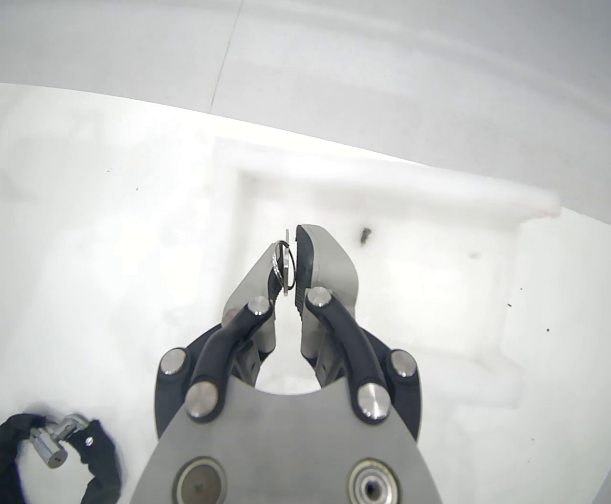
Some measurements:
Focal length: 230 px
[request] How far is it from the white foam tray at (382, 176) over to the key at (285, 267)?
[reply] 10.2 centimeters
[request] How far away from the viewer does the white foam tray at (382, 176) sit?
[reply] 15.9 centimeters
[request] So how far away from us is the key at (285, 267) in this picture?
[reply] 10.8 centimeters
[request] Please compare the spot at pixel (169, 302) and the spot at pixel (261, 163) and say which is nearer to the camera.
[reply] The spot at pixel (261, 163)
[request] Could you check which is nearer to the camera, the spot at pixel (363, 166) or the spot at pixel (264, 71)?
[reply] The spot at pixel (363, 166)
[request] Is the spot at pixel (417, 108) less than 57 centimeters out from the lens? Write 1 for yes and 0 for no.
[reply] 0
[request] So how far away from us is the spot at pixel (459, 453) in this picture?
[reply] 20.9 centimeters
